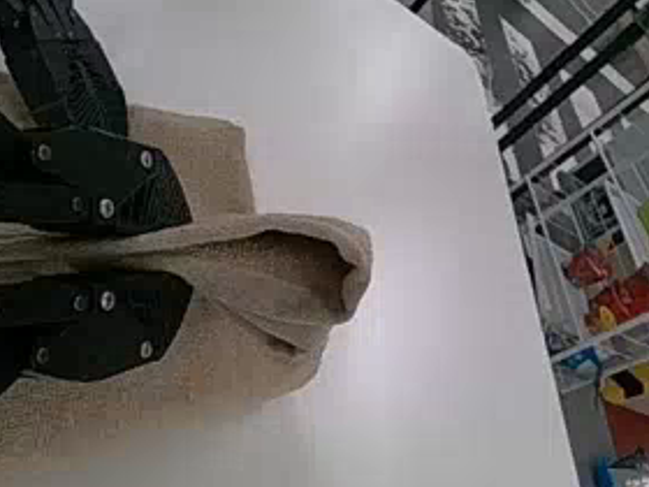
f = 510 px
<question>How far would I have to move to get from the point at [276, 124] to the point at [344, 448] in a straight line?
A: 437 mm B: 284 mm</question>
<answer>B</answer>
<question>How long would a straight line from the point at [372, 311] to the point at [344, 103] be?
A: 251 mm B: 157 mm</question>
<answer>A</answer>
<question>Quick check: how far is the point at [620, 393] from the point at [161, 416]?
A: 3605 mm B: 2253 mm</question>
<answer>B</answer>
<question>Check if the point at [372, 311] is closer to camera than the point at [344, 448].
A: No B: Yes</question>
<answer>A</answer>
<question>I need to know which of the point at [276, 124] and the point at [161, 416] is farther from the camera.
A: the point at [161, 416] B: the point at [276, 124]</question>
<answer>B</answer>
